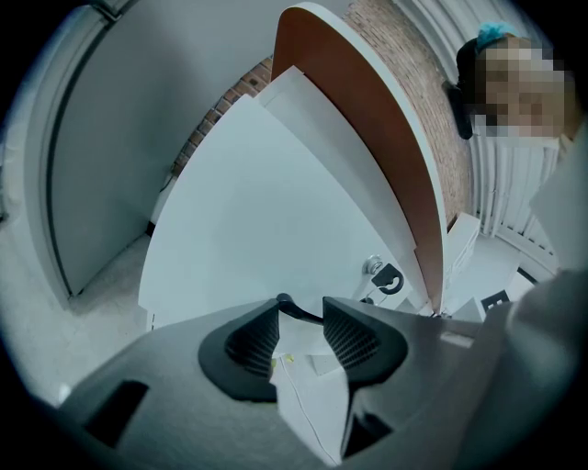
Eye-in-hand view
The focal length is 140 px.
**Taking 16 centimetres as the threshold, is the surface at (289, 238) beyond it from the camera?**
no

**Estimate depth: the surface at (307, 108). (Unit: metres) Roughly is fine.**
about 0.10 metres

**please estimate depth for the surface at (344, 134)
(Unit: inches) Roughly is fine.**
about 5 inches

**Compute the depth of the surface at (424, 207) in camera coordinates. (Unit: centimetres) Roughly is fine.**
about 13 centimetres

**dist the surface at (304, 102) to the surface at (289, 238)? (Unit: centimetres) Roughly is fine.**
about 12 centimetres

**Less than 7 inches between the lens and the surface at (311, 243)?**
yes

